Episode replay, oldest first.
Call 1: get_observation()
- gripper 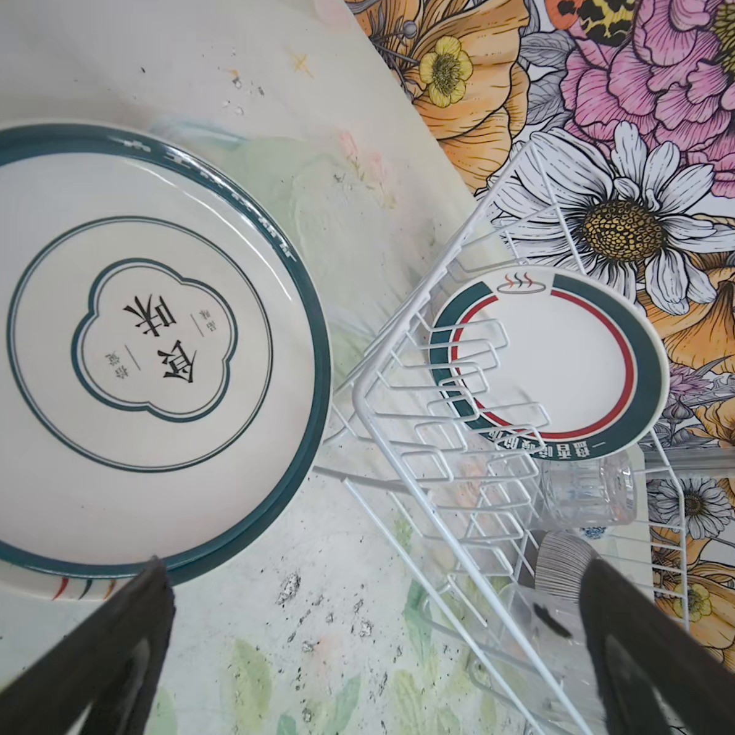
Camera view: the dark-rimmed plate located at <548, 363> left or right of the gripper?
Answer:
right
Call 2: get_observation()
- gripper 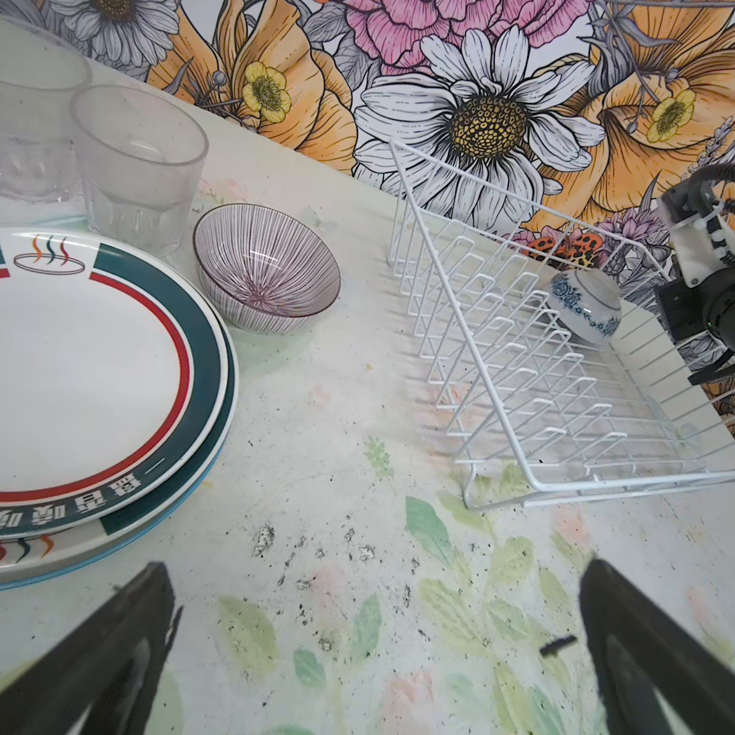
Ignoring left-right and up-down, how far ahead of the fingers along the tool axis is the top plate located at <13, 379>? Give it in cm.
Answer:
13.2 cm
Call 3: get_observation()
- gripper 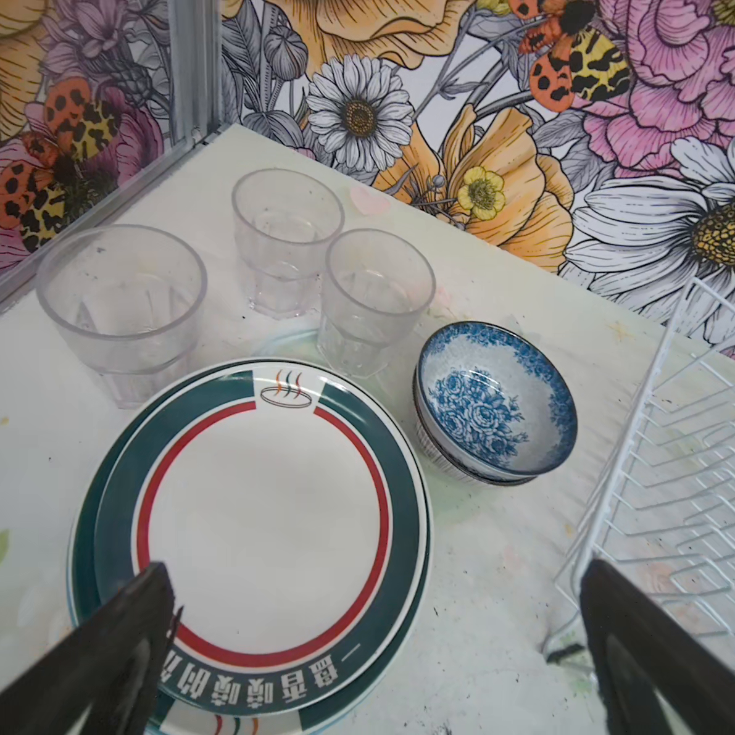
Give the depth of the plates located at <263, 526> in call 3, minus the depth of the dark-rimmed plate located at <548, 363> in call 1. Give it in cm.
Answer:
-9.1 cm
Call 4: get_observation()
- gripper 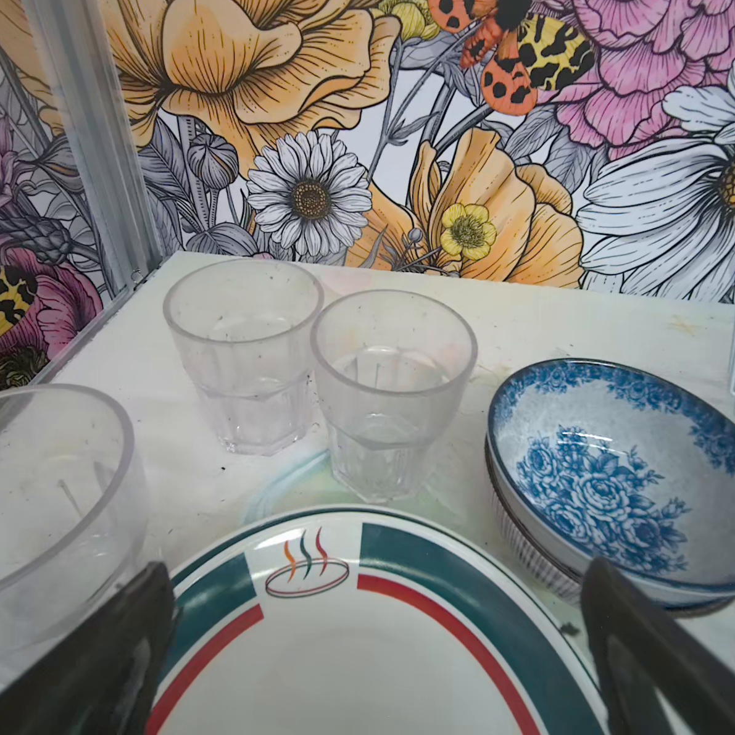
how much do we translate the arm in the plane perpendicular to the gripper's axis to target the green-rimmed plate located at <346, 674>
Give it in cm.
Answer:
left 1.1 cm, then down 8.4 cm
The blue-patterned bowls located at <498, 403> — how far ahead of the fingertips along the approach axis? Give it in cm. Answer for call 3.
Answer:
22.1 cm
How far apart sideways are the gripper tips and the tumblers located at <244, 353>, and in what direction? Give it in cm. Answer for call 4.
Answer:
left 6.2 cm
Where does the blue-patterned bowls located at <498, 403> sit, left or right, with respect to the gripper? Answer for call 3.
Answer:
right
